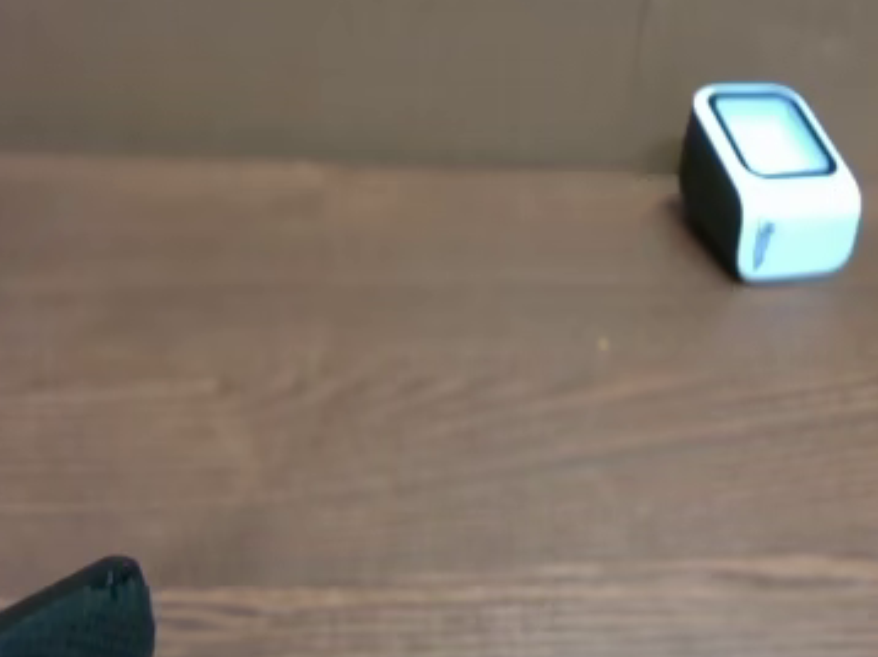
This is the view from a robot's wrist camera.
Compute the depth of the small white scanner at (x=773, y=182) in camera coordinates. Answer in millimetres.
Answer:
497 mm
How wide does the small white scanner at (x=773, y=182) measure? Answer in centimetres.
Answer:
11.3 cm
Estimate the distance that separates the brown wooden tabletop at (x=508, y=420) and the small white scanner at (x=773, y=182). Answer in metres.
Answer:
0.235 m
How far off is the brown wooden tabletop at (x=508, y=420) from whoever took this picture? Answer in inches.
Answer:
15.4 in
